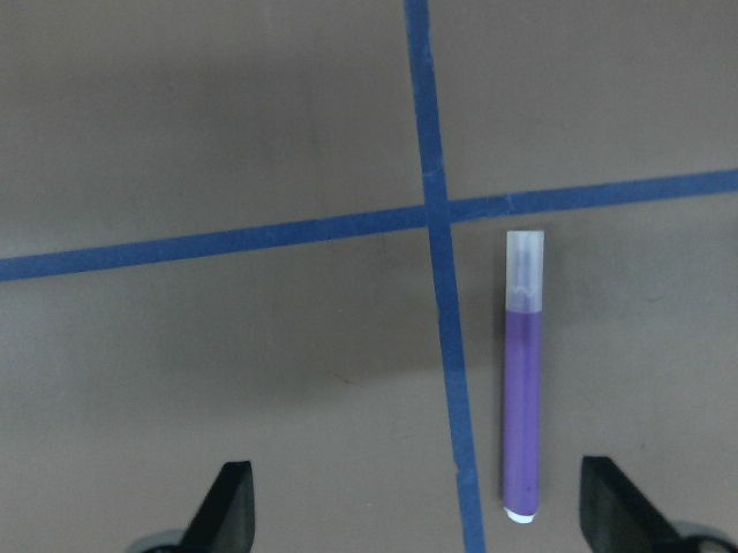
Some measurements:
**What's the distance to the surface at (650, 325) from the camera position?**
about 24.3 centimetres

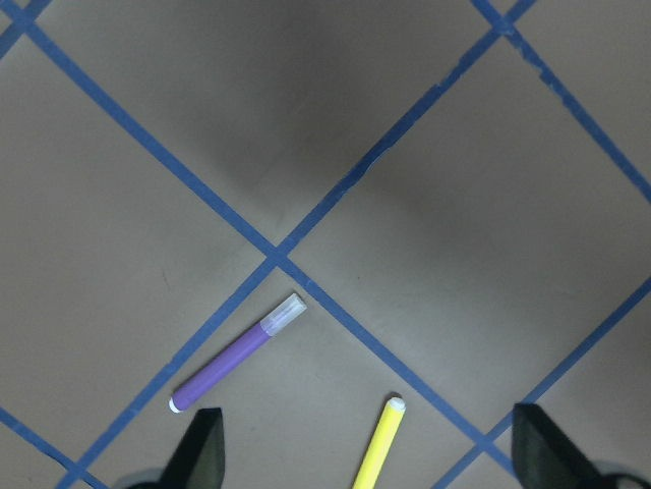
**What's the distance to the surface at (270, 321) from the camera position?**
about 36.2 centimetres

